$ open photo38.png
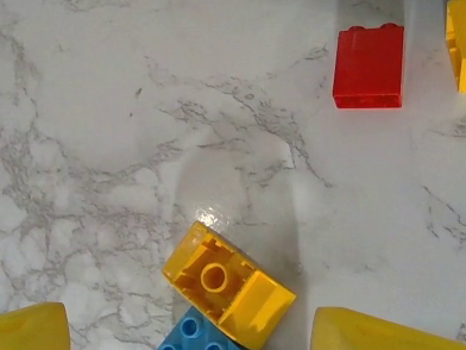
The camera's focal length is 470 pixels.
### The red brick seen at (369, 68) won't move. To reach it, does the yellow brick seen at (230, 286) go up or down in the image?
up

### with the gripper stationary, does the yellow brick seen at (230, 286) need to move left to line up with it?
yes

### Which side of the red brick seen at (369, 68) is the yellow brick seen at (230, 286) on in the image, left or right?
left

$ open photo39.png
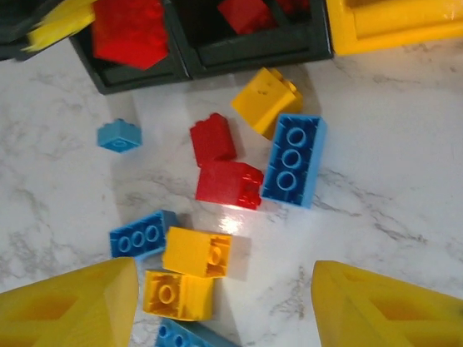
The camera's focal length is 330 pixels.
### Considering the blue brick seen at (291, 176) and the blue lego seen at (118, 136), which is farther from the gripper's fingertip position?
the blue lego

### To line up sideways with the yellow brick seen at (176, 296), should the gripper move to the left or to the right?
left

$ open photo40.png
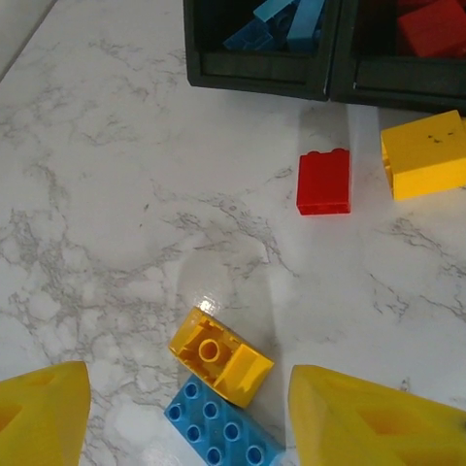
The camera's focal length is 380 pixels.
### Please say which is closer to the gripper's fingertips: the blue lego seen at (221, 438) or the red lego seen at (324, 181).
the blue lego

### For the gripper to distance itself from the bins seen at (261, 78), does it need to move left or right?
left

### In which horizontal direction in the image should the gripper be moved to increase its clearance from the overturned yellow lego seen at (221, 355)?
left

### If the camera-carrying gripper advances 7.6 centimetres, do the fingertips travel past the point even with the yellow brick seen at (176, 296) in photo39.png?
no

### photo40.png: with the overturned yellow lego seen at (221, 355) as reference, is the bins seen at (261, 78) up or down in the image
up

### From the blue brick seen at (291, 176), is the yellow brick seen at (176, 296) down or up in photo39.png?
down

